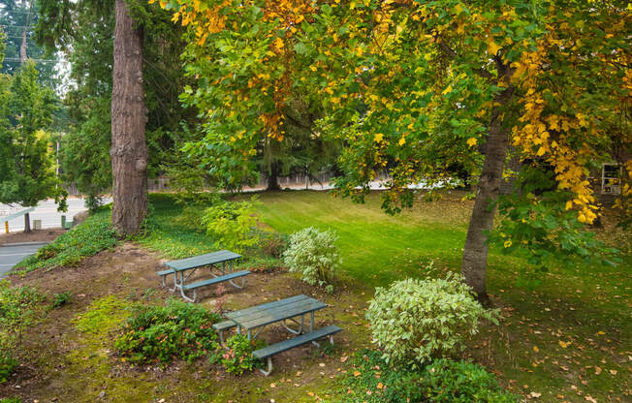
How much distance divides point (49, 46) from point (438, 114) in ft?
43.3

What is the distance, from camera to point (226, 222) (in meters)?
8.57

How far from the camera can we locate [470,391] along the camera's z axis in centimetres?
354

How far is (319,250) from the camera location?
24.5 ft

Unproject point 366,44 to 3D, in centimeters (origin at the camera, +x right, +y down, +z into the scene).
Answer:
(72, -223, 529)

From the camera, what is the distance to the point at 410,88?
442cm

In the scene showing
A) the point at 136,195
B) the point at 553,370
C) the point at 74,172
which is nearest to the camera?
the point at 553,370

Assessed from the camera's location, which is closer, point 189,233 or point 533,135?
point 533,135

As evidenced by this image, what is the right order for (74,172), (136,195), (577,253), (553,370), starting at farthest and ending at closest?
(74,172), (136,195), (553,370), (577,253)

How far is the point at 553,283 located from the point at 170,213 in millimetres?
15052

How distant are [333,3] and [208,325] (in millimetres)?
4729

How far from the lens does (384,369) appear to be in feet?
14.6

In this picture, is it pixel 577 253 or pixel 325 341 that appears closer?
pixel 577 253

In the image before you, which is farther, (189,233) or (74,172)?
(74,172)

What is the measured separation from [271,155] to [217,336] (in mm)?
13535

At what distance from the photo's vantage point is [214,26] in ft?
14.9

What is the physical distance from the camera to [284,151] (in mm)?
19047

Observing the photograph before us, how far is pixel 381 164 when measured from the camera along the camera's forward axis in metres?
7.91

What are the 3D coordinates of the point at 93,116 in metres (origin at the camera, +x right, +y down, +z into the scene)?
(-9.23, -3.52, 15.48)

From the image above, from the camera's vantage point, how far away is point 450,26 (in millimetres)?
4816

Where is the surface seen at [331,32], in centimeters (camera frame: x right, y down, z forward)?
(17, -188, 415)

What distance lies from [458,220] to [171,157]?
11249 millimetres

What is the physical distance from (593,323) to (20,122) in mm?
23327
